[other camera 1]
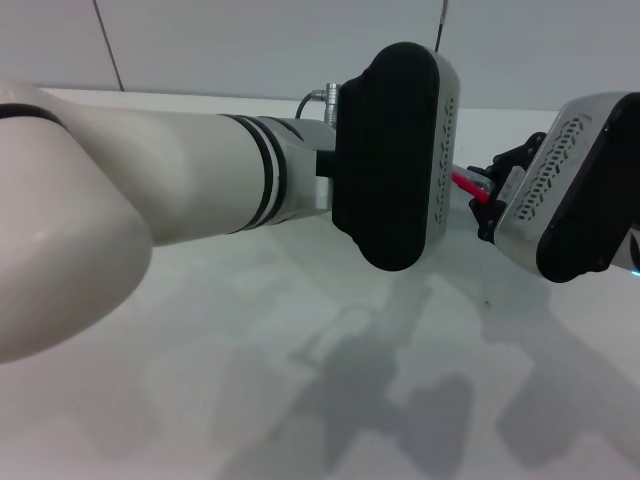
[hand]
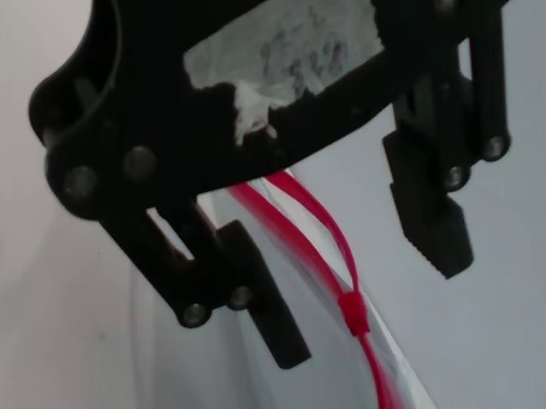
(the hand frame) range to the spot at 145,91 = 0.070 m.
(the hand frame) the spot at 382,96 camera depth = 0.083 m.
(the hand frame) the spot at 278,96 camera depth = 0.077 m.
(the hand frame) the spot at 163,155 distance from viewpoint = 0.075 m.
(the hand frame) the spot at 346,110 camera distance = 0.082 m.
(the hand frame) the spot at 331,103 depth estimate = 0.080 m.
